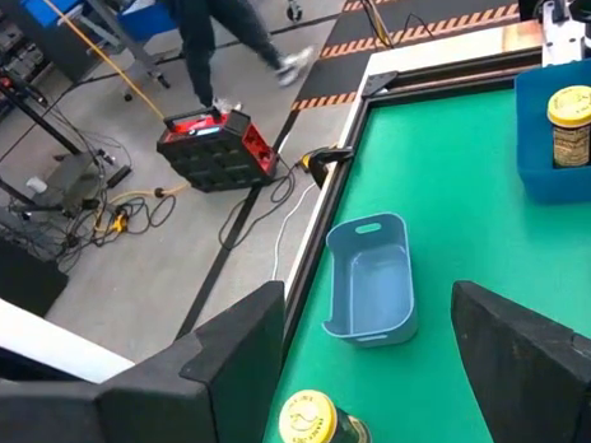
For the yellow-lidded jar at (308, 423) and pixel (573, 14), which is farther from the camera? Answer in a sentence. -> It would be pixel (573, 14).
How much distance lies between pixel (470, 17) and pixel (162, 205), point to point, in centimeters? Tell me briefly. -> Straight line: 207 cm.
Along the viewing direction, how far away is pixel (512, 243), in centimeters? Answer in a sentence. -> It's about 46 cm away.
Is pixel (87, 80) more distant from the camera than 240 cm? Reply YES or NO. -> YES
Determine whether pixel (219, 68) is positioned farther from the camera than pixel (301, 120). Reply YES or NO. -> YES
